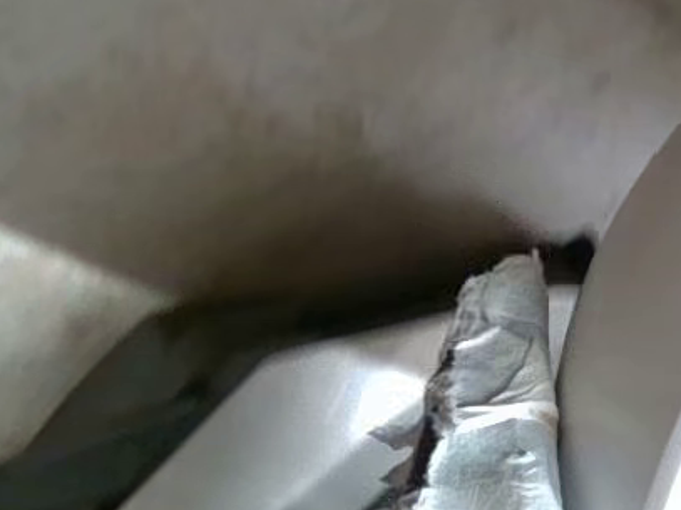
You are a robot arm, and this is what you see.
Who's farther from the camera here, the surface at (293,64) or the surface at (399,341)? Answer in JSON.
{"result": "surface at (293,64)"}
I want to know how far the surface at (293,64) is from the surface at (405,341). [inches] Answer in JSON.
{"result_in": 10.3}
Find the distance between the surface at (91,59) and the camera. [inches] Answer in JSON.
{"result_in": 26.9}
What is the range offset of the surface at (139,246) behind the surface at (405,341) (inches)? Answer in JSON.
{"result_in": 8.4}
